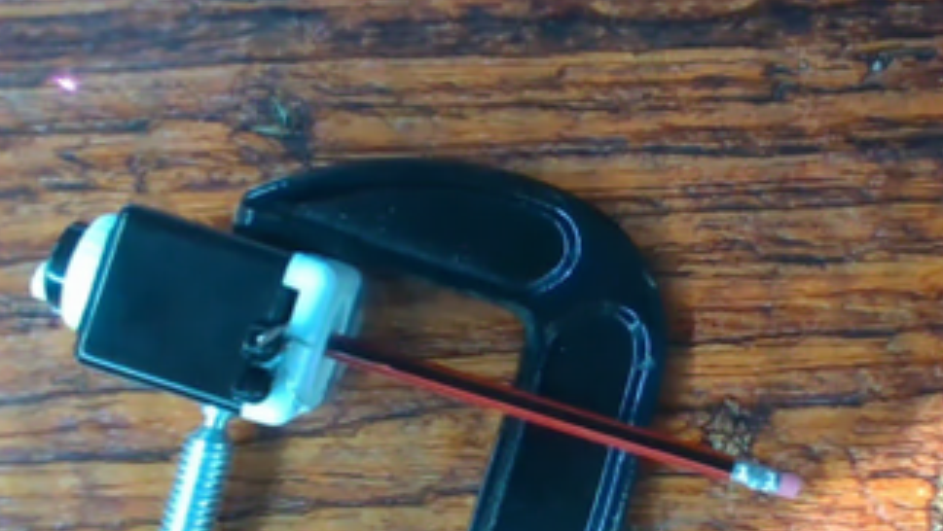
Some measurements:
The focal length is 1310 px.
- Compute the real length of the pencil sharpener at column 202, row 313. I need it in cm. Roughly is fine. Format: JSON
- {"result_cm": 8}
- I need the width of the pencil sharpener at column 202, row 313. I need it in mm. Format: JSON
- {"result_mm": 42}
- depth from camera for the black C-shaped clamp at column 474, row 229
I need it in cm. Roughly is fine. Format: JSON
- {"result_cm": 41}
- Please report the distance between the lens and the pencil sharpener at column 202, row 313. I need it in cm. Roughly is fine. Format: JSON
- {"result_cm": 34}
